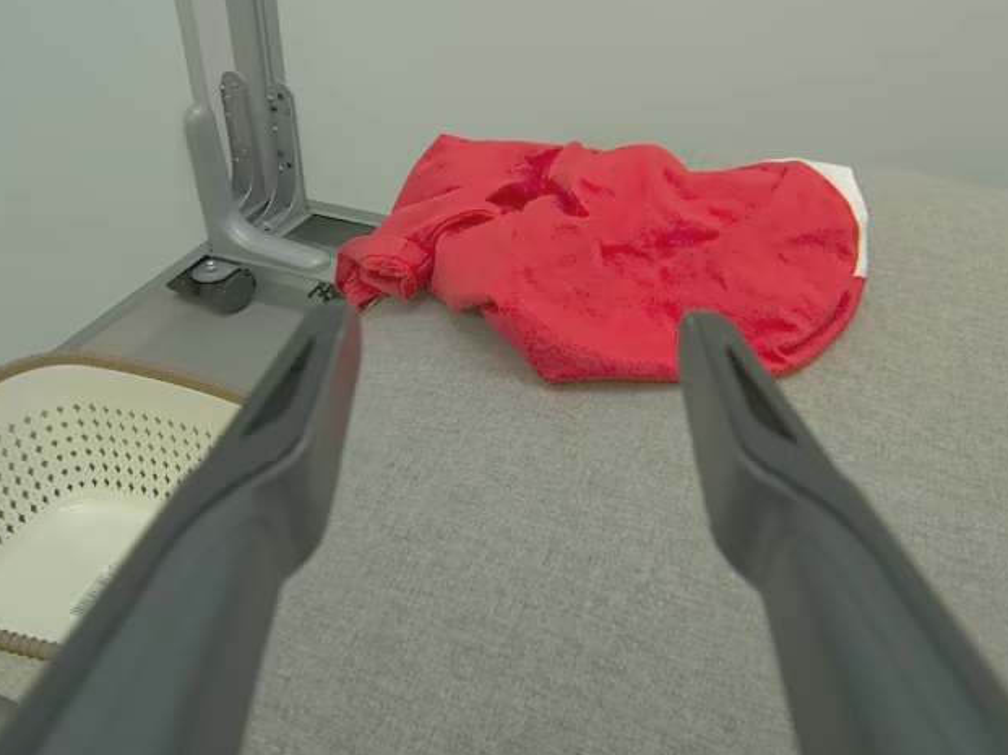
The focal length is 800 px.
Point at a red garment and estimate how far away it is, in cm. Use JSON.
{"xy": [575, 239], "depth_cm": 34.6}
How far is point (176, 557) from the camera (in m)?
0.07
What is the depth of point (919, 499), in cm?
27.8
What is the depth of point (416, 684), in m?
0.24
